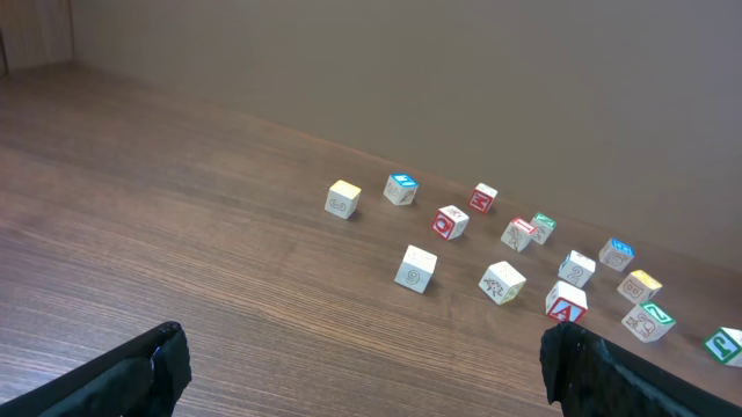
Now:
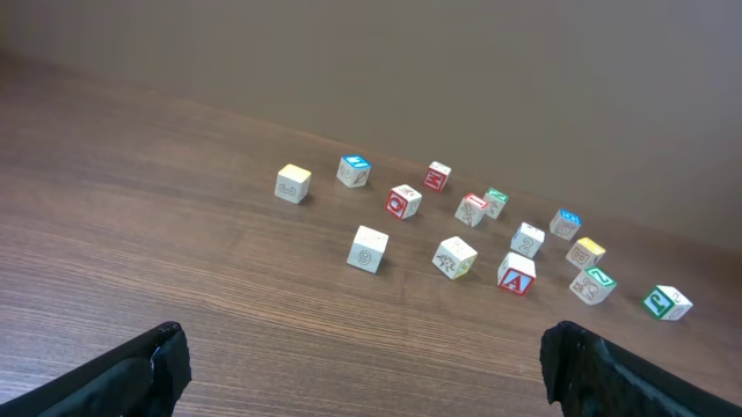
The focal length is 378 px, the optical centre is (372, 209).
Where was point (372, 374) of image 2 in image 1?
[420, 396]
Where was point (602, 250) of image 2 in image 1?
[658, 285]
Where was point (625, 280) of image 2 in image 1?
[684, 319]
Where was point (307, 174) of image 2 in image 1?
[358, 191]
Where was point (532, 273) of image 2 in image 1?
[584, 305]
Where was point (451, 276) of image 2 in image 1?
[498, 301]
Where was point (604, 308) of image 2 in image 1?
[661, 347]
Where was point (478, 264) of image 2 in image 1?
[525, 291]
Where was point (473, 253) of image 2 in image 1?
[522, 279]
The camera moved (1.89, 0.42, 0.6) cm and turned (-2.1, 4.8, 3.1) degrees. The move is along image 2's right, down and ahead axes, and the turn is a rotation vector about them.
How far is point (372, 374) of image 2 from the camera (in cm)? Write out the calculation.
Match in image 1: (420, 396)
Lens distortion: small
Corrected for the turn = (420, 396) rotated by (2.1, -4.8, -3.1) degrees = (397, 376)
Disparity in x = 397 − 372 = 25 px
Pixels from centre = 397 − 372 = 25 px
Depth = (focal length × move right − pixels from centre × move ahead) ÷ disparity = (378 × 1.89 − 25 × 0.6) ÷ 25 = (714.42 − 15) ÷ 25 = 699.42 ÷ 25 = 28.0 cm
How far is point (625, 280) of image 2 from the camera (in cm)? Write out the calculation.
Match in image 1: (684, 319)
Lens distortion: small
Corrected for the turn = (684, 319) rotated by (2.1, -4.8, -3.1) degrees = (636, 283)
Disparity in x = 636 − 625 = 11 px
Pixels from centre = 636 − 372 = 264 px
Depth = (focal length × move right − pixels from centre × move ahead) ÷ disparity = (378 × 1.89 − 264 × 0.6) ÷ 11 = (714.42 − 158.4) ÷ 11 = 556.02 ÷ 11 = 50.5 cm
